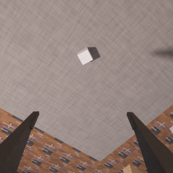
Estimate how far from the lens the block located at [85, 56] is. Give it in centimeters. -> Its depth is about 36.3cm.
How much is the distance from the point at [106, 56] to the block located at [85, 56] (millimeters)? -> About 69mm, straight-line.
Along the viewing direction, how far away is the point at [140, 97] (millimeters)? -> Roughly 457mm from the viewpoint.
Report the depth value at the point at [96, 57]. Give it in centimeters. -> Looks like 39.6cm.
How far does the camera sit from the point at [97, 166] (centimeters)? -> The camera is 174.7cm from the point at [97, 166].
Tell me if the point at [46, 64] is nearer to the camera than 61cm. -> yes
